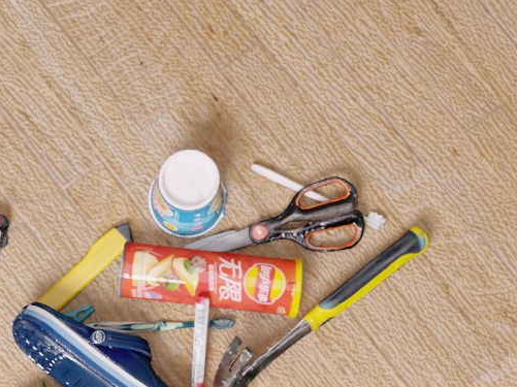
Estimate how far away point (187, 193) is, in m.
1.08
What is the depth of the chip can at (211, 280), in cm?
113.6
